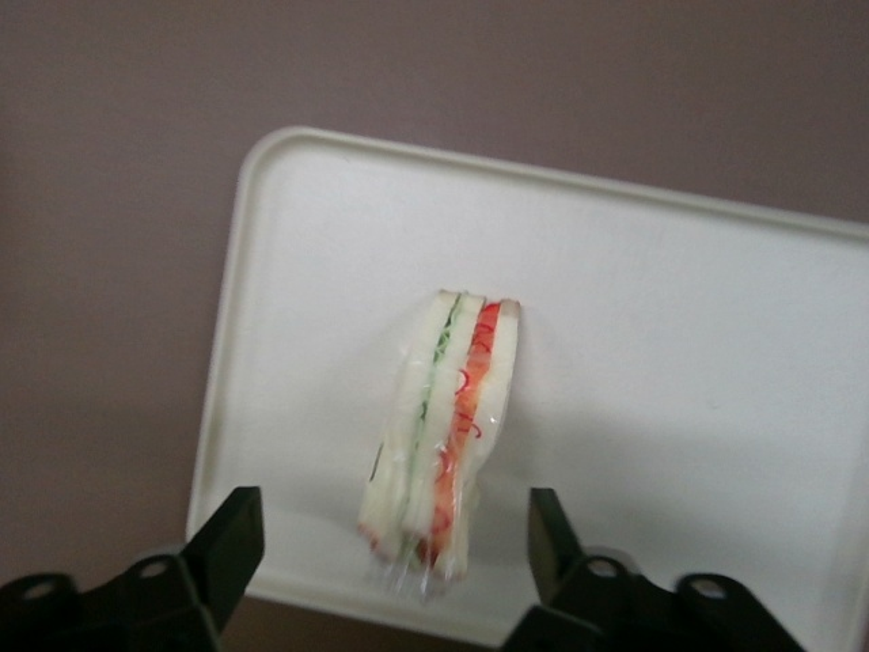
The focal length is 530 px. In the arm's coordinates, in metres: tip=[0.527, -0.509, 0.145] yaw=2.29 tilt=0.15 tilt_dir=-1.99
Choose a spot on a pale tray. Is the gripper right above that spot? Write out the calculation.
Pale tray: pixel (679, 340)
Where the gripper would land: (418, 449)
Error right in the picture ≈ 0.137 m
Error up in the picture ≈ 0.043 m
Picture right, in the arm's axes = (cos(yaw), sin(yaw)) = (cos(2.29), sin(2.29)) = (-0.659, 0.752)
Picture up, in the arm's axes = (-sin(yaw), cos(yaw)) = (-0.752, -0.659)
Move = error right * picture right + error up * picture up = 0.137 * (-0.659, 0.752) + 0.043 * (-0.752, -0.659) = (-0.123, 0.075) m
Goal = tip + move = (0.527, -0.509) + (-0.123, 0.075) = (0.404, -0.434) m
Distance to move = sqrt((-0.123)^2 + 0.075^2) = 0.144 m
Lined up (within 0.02 m)? 0.144 >= 0.02, so no
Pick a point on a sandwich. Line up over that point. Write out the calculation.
Sandwich: pixel (440, 428)
Where the gripper would land: (418, 449)
Error right in the picture ≈ 0.009 m
Error up in the picture ≈ 0.008 m
Picture right, in the arm's axes = (cos(yaw), sin(yaw)) = (cos(2.29), sin(2.29)) = (-0.659, 0.752)
Picture up, in the arm's axes = (-sin(yaw), cos(yaw)) = (-0.752, -0.659)
Move = error right * picture right + error up * picture up = 0.009 * (-0.659, 0.752) + 0.008 * (-0.752, -0.659) = (-0.012, 0.001) m
Goal = tip + move = (0.527, -0.509) + (-0.012, 0.001) = (0.515, -0.508) m
Distance to move = sqrt((-0.012)^2 + 0.001^2) = 0.012 m
Lined up already (within 0.02 m)? 0.012 < 0.02, so yes
